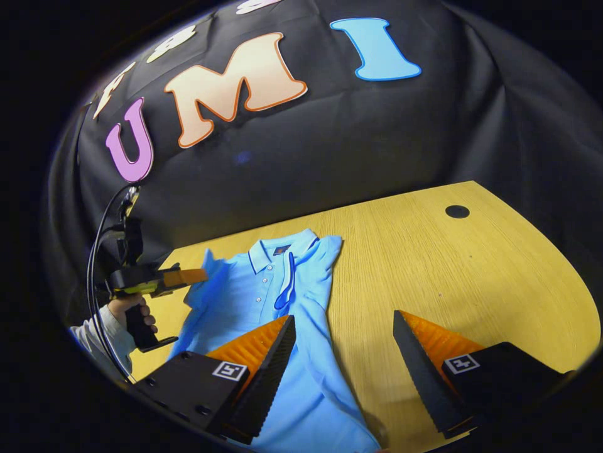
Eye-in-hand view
Prompt: How far away from the viewer does the spot at pixel [332, 305] sit? Tell me briefly.
Response: Roughly 10.1 inches.

Prompt: What margin of depth does the spot at pixel [356, 321] have over the spot at pixel [372, 369]? Tell me briefly.
Response: The spot at pixel [356, 321] sits 2.5 inches further back.

Prompt: So how far away from us is the spot at pixel [290, 267] in this picture? Tell me briefly.
Response: It's about 14.2 inches away.

Prompt: Which of the two, the spot at pixel [248, 259] or the spot at pixel [201, 205], is further from the camera? Tell me briefly.
Response: I think the spot at pixel [201, 205].

Prompt: The spot at pixel [232, 107] — depth? Tell me briefly.
Response: About 15.3 inches.

Prompt: The spot at pixel [248, 259] to the spot at pixel [201, 205], how far? Tell me briefly.
Response: Roughly 10.4 inches.

